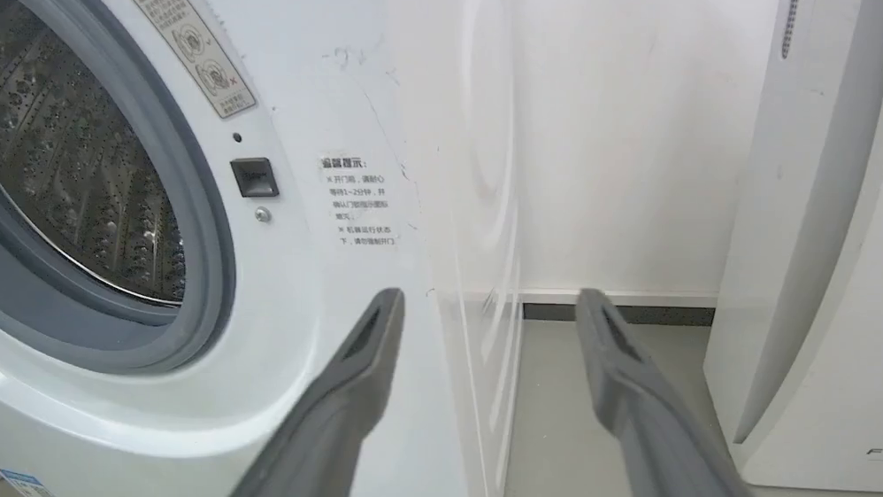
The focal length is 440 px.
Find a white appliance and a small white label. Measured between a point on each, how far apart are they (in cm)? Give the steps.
White appliance: pixel (149, 215), depth ≈ 60.4 cm
Small white label: pixel (357, 186), depth ≈ 21.3 cm
Offset across the image ≈ 41.4 cm
Depth offset = 60.4 - 21.3 = 39.1 cm
Straight-line distance = √(offset across the image² + depth offset²) = √(41.4² + 39.1²) = 56.9 cm
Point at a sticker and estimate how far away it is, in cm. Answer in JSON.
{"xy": [203, 69], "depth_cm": 21.4}
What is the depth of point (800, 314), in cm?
43.6
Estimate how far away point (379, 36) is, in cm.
17.6
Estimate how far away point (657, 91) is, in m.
0.62
